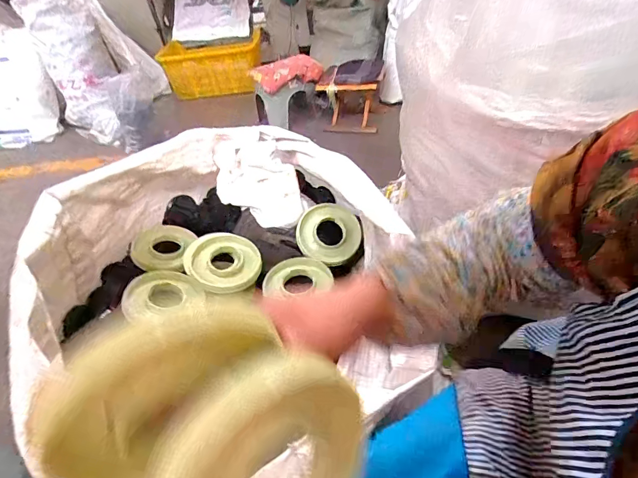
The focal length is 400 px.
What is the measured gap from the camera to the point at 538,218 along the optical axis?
11.38 inches

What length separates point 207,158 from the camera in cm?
85.3

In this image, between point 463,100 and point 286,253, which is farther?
point 286,253

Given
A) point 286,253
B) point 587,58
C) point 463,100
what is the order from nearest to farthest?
1. point 587,58
2. point 463,100
3. point 286,253

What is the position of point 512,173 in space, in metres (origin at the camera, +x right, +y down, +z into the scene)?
(0.314, -0.106, 0.634)

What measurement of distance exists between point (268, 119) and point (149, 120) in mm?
717

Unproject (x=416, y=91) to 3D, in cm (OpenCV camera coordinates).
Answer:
(18.5, -28.0, 74.2)

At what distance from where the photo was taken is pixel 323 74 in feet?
7.769

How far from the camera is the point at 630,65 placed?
47.6cm

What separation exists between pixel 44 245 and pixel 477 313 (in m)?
0.562

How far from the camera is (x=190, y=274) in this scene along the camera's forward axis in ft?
2.473

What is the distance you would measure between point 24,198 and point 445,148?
209.1cm

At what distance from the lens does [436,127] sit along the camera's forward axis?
2.411ft

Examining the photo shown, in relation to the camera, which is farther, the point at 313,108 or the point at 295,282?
the point at 313,108

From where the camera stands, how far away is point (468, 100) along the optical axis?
2.004 feet

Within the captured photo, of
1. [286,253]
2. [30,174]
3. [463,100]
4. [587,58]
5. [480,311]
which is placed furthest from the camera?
[30,174]

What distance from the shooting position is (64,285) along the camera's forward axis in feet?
2.095

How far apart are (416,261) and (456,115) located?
0.437m

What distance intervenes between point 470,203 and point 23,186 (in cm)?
213.6

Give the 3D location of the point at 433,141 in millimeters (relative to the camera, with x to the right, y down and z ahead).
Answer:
(226, -193, 771)

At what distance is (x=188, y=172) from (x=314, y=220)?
0.274 m

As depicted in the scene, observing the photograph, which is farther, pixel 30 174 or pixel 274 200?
pixel 30 174

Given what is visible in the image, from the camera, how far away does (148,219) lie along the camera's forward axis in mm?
927
